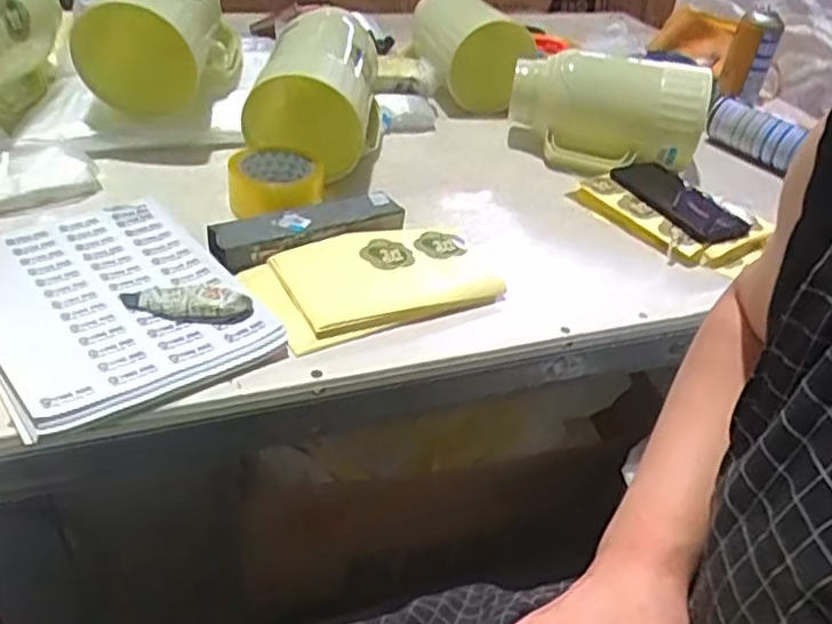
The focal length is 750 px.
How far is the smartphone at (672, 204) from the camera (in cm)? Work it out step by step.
Opposite edges: (624, 166), (735, 240)
Real size across the view ≈ 16.4 cm
Size in pixels = √((735 − 624)² + (240 − 166)²) = 133 px
Depth = focal length × real size / size in pixels = 750 × 16.4 / 133 = 92.5 cm
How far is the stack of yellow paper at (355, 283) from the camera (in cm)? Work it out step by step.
Opposite edges: (238, 275), (506, 289)
Real size across the view ≈ 26.6 cm
Size in pixels = √((506 − 238)² + (289 − 275)²) = 268 px
Depth = focal length × real size / size in pixels = 750 × 26.6 / 268 = 74.4 cm
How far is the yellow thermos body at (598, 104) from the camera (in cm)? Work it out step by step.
Opposite edges: (510, 102), (705, 129)
Real size across the view ≈ 26.7 cm
Size in pixels = √((705 − 510)² + (129 − 102)²) = 197 px
Depth = focal length × real size / size in pixels = 750 × 26.7 / 197 = 101.6 cm
